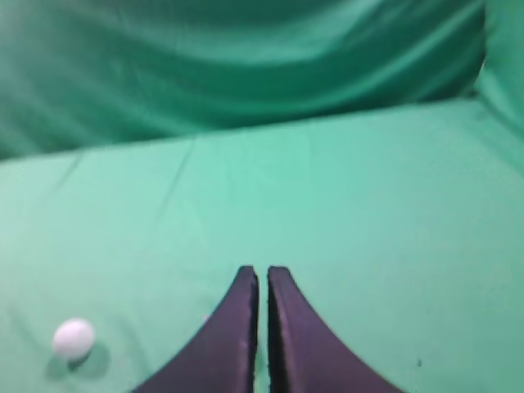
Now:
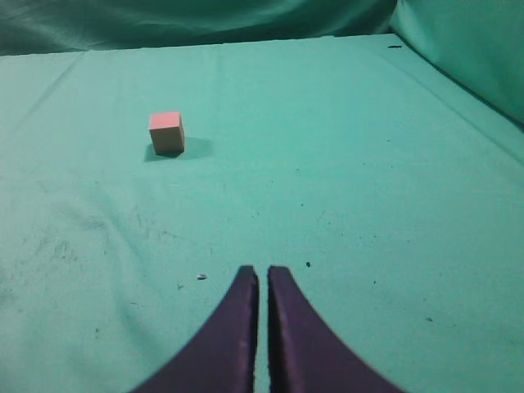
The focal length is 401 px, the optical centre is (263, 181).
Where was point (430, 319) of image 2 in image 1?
out of view
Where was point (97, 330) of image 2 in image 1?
out of view
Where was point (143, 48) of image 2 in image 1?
[243, 129]
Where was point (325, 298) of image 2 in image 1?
out of view
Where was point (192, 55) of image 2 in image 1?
[285, 134]
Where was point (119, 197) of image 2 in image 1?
hidden
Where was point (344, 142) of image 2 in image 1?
[436, 237]
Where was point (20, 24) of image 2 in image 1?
[142, 120]
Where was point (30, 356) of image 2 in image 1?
out of view
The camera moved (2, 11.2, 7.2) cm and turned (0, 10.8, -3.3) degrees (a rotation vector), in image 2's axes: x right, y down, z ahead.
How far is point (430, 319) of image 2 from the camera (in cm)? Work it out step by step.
Same point in image 1: out of view, so can't triangulate
Depth ≈ 25.2 cm
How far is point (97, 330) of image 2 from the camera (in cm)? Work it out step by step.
Same point in image 1: out of view, so can't triangulate
Depth ≈ 26.0 cm
